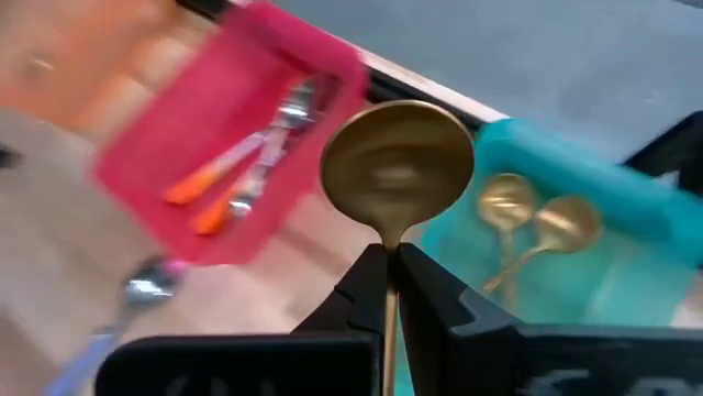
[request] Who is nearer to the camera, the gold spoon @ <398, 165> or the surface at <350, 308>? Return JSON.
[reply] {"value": "surface at <350, 308>"}
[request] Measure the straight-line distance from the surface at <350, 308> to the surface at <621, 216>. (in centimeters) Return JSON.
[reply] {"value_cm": 23.1}
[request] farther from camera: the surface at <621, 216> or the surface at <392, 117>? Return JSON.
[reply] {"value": "surface at <621, 216>"}
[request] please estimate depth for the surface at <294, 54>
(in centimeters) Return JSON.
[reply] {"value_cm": 31.2}
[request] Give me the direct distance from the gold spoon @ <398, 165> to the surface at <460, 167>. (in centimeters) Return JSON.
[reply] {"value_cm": 1.8}
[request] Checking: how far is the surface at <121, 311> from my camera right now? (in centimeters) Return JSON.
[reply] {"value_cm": 28.9}
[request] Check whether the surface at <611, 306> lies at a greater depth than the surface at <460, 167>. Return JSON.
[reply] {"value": true}
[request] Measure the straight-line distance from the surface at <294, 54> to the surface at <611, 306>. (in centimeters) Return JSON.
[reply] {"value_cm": 30.8}
